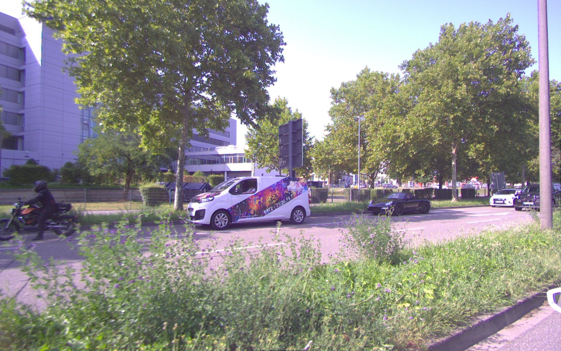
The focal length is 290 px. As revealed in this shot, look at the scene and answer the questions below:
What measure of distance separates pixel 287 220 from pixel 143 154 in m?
16.9

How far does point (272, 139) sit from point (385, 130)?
16078 mm

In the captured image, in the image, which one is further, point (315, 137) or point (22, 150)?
point (22, 150)

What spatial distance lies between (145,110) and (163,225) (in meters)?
7.78

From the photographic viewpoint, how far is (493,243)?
4870 millimetres

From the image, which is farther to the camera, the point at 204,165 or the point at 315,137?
the point at 204,165

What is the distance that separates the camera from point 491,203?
2373cm

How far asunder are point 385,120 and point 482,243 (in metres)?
25.2

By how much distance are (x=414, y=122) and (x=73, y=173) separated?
32120mm

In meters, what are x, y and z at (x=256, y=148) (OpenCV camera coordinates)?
(-3.60, -3.79, 39.19)

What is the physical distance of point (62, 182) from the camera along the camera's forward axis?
27.7 metres

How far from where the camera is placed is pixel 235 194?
34.0ft

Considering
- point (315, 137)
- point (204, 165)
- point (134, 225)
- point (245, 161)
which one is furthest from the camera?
point (204, 165)

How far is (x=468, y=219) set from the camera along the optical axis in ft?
40.2

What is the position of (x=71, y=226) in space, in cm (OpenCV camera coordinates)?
(-655, 146, 891)

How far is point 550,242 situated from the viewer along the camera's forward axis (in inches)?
214

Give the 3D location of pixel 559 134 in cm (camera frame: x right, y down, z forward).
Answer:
(3047, -458, 3161)

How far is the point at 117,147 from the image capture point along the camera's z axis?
24.4 m

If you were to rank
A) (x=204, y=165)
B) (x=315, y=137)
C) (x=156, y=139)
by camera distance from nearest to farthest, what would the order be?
(x=156, y=139) < (x=315, y=137) < (x=204, y=165)

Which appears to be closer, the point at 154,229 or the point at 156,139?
the point at 154,229

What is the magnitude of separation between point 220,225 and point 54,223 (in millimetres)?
4910

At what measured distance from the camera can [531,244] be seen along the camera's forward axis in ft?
16.7

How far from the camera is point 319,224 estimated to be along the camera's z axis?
10922 mm
